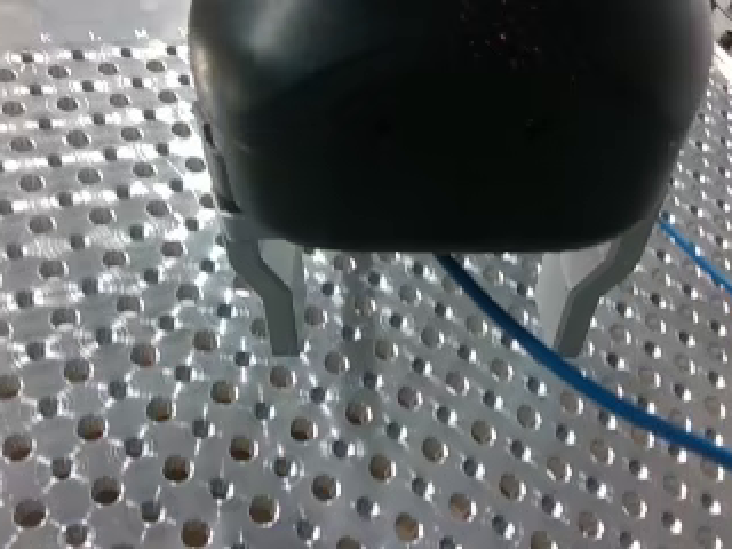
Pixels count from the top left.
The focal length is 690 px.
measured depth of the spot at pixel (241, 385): 230 mm
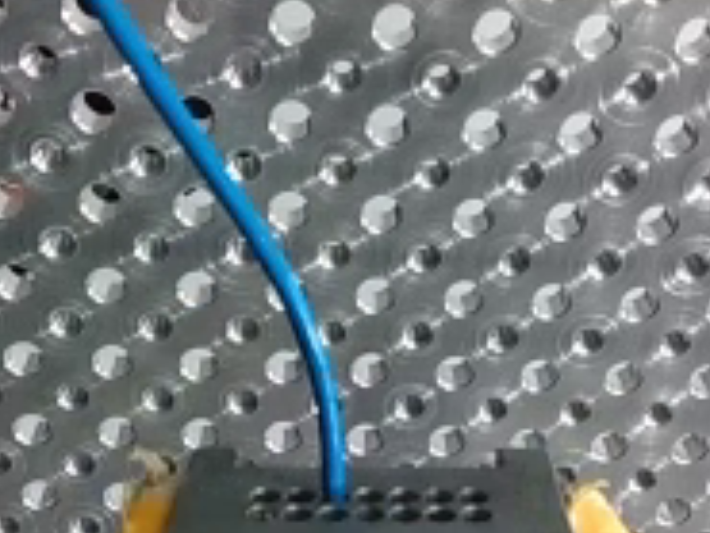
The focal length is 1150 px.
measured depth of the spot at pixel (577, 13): 272 mm
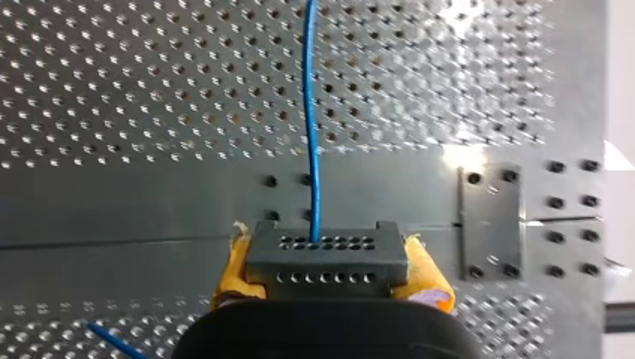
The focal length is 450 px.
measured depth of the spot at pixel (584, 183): 386 mm
